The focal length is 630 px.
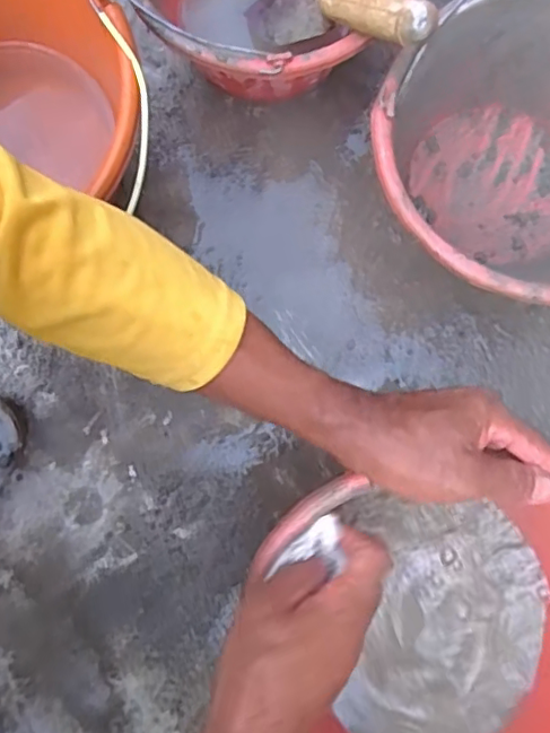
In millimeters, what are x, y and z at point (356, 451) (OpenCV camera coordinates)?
(46, 44, 392)

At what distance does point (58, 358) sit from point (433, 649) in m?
0.387

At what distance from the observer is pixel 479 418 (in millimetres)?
408

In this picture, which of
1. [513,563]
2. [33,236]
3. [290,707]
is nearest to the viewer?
[33,236]

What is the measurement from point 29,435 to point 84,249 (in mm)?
335

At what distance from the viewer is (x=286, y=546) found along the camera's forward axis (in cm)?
43.9

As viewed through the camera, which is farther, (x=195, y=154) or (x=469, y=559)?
(x=195, y=154)

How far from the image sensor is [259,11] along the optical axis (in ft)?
1.829

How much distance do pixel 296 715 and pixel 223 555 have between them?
232mm

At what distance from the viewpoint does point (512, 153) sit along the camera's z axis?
0.600 metres

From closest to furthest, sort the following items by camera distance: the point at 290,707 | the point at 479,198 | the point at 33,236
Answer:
the point at 33,236 < the point at 290,707 < the point at 479,198

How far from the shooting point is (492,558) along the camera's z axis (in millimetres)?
544

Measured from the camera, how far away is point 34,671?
60.5 centimetres

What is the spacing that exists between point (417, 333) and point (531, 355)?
0.341 ft

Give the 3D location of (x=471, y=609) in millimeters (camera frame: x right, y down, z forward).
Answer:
(147, 173, 543)

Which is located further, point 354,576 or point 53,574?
point 53,574

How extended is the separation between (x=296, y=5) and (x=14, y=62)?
0.923 feet

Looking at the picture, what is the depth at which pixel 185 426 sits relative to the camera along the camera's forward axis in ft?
1.940

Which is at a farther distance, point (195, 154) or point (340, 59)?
point (195, 154)

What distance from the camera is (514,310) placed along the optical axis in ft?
1.954

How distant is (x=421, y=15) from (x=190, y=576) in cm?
48.4

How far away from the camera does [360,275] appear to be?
60.2 cm

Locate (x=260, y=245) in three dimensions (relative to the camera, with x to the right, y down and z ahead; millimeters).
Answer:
(-15, -119, 599)
